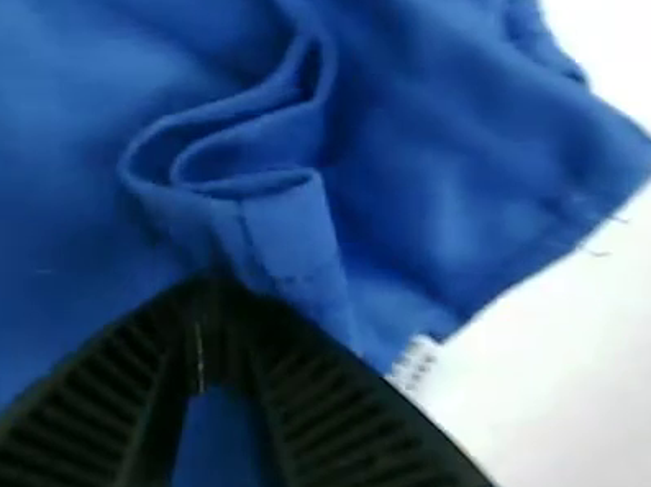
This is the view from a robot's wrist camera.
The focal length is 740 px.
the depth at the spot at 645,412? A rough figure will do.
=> About 21 cm from the camera.
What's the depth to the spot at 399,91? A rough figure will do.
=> Its depth is about 13 cm.
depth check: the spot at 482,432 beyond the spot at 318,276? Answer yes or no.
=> yes
